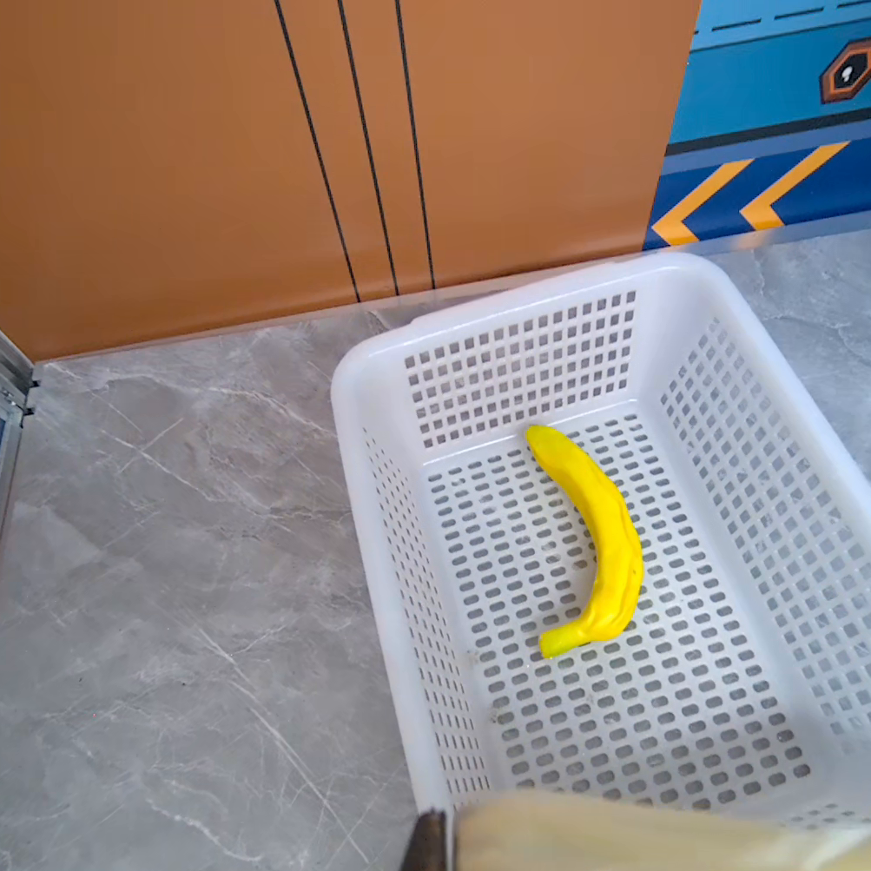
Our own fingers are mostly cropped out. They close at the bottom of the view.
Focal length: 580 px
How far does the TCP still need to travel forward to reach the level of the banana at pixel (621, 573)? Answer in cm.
25.0
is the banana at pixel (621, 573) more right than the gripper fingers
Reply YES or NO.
YES
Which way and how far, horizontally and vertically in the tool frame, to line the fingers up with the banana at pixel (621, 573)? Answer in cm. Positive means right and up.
10.9, -10.9
